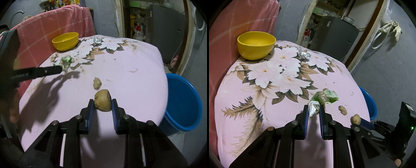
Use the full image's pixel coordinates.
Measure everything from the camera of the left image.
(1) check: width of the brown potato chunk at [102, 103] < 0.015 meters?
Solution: No.
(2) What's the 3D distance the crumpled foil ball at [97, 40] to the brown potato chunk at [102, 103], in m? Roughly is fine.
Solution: Around 0.25 meters.
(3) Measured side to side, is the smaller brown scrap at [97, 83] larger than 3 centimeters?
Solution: No.
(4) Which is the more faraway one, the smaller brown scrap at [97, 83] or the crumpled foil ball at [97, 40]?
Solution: The crumpled foil ball.
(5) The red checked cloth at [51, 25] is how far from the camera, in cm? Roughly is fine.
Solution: Around 26 centimeters.
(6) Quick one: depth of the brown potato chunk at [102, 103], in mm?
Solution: Around 112 millimeters.
